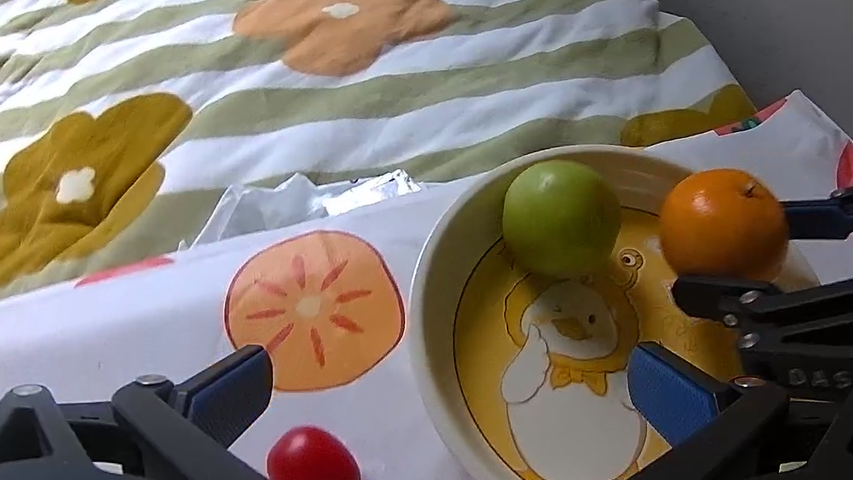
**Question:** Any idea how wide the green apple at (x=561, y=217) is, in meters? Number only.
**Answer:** 0.055

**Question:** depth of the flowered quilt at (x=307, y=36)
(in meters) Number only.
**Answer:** 0.691

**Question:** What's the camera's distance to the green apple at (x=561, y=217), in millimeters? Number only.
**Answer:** 244

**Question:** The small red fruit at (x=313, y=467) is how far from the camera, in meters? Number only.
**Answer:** 0.189

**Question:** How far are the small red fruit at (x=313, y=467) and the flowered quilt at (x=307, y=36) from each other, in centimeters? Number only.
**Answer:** 61.4

